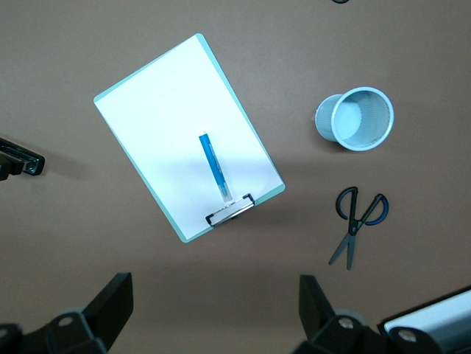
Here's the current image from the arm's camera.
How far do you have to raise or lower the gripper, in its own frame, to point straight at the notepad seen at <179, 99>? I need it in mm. 158 millimeters up.
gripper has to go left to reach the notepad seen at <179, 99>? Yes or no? Yes.
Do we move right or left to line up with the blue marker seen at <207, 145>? Left.
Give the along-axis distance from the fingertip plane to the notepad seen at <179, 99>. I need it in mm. 352 millimeters.
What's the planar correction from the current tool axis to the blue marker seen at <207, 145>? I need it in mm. 39 millimeters left, then 77 millimeters up.
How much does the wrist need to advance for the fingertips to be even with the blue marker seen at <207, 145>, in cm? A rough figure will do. 34 centimeters.
